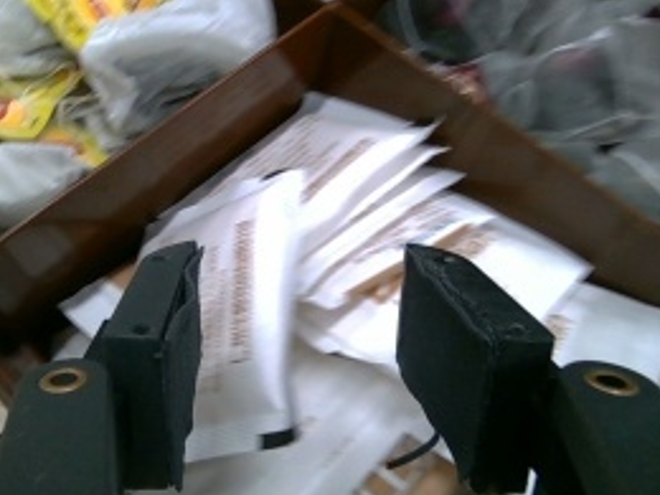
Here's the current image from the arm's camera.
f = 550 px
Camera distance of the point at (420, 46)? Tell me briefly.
The depth of the point at (420, 46) is 18.2 centimetres.

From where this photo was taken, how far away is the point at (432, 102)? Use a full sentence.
Seen from the camera, the point at (432, 102) lies at a depth of 15.6 centimetres.

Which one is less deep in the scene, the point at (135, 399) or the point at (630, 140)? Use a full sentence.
The point at (135, 399) and the point at (630, 140) differ in depth, and the closer of them is the point at (135, 399).

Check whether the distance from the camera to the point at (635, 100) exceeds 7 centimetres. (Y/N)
Y

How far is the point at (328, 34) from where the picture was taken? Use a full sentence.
From the lens, the point at (328, 34) is about 16.3 centimetres away.

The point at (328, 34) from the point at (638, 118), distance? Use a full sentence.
The straight-line distance between the point at (328, 34) and the point at (638, 118) is 9.2 centimetres.

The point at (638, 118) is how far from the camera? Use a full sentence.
Along the camera's viewing axis, the point at (638, 118) is 17.2 centimetres out.

